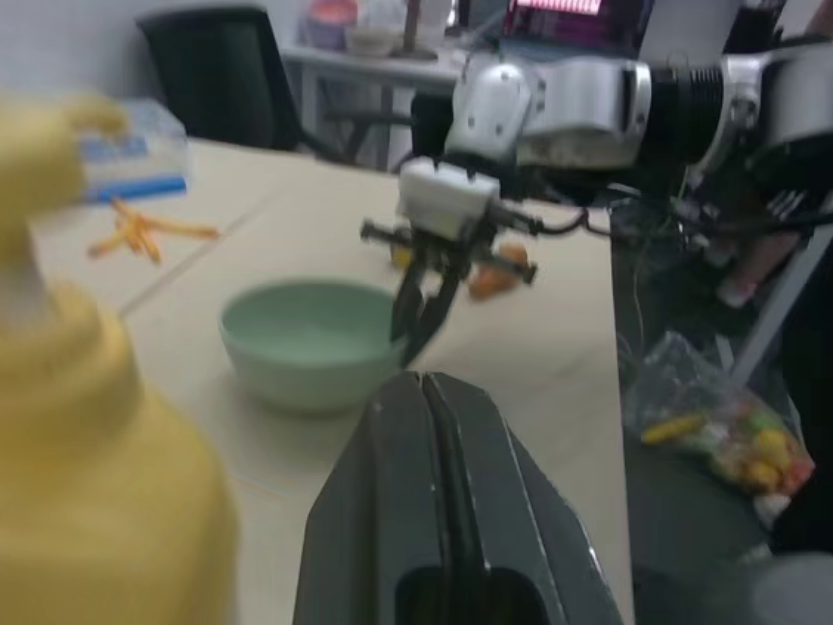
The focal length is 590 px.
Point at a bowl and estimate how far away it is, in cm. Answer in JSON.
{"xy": [316, 340], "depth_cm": 41.4}
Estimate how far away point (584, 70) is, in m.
0.33
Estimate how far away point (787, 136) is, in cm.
30.2
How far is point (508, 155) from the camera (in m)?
0.34
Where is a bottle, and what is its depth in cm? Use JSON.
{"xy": [74, 510], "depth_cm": 9.6}
